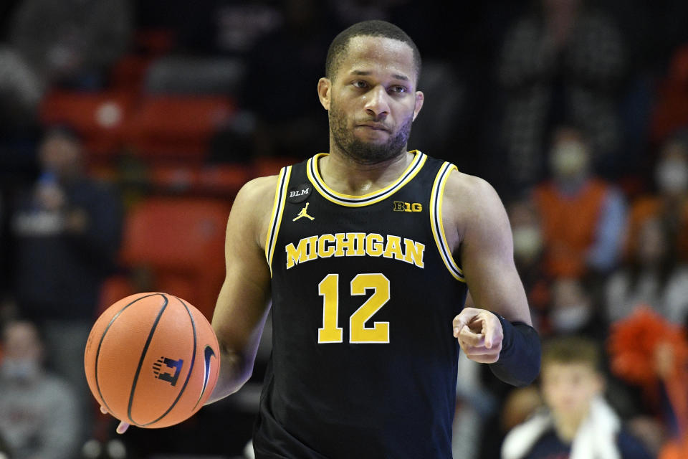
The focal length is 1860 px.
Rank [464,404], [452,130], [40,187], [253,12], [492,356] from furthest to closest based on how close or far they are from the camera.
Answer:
[253,12]
[452,130]
[40,187]
[464,404]
[492,356]

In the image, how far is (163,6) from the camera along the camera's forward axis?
23859 mm

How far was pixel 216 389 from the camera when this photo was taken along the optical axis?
21.0 feet

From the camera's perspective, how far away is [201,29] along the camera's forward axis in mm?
23016

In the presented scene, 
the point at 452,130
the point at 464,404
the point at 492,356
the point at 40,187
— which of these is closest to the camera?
the point at 492,356

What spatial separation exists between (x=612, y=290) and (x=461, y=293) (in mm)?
8055

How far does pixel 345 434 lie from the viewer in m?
5.87

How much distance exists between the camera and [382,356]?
232 inches

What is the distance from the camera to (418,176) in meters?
6.29

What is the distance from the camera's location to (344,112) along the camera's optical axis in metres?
6.20

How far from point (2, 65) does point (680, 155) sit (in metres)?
8.02

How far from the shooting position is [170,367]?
582cm

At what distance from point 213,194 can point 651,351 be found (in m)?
5.72

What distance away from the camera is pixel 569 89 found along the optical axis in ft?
55.3

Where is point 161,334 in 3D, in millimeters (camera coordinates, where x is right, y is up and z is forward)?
(-574, -331, 5859)

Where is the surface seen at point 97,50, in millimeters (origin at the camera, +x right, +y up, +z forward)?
(-2862, 2072, 21562)

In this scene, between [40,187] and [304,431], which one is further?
[40,187]

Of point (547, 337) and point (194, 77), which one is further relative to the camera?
point (194, 77)

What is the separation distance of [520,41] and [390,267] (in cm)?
1141

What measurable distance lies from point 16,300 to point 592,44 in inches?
221

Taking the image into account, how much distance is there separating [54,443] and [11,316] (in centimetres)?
155

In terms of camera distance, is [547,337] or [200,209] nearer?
[547,337]

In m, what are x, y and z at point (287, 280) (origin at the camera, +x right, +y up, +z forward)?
(-0.19, -0.17, 6.21)
